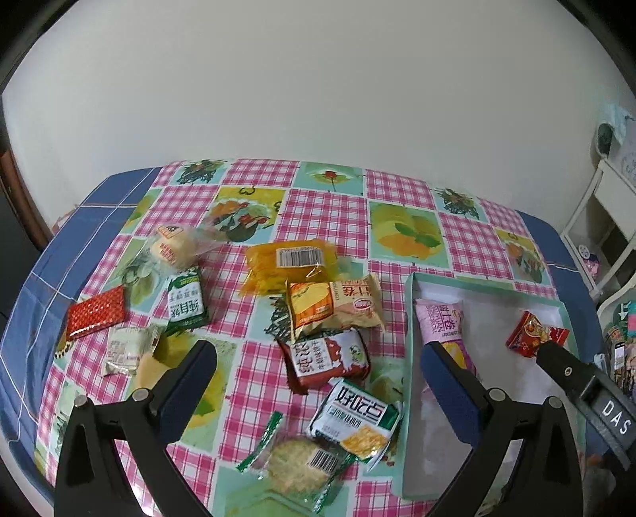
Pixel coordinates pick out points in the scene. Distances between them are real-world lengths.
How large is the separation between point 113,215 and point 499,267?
701 millimetres

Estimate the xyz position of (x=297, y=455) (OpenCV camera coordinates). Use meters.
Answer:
(-0.015, 0.141, 0.150)

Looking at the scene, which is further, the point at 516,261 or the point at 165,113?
the point at 165,113

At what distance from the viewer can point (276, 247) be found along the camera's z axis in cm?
25.0

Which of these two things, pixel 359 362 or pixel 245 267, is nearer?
pixel 359 362

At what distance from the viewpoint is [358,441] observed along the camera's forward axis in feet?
0.509

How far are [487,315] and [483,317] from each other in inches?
0.40

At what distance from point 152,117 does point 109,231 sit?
260 millimetres

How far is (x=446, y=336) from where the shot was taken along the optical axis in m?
0.197

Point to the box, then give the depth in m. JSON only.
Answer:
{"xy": [412, 318], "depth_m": 0.218}

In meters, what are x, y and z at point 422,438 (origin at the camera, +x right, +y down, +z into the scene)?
(0.097, 0.151, 0.171)

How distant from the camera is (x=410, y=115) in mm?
332

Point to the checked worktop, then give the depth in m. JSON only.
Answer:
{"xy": [326, 211], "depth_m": 0.346}

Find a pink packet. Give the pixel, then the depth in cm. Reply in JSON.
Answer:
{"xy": [439, 320], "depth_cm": 21.0}

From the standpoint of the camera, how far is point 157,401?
0.058 metres

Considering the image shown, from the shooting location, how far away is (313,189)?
374 mm

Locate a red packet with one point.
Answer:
(533, 334)

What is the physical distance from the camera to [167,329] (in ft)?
0.701

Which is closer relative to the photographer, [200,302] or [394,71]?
[200,302]

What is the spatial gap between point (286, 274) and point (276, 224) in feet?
0.368

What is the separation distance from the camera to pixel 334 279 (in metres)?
0.250
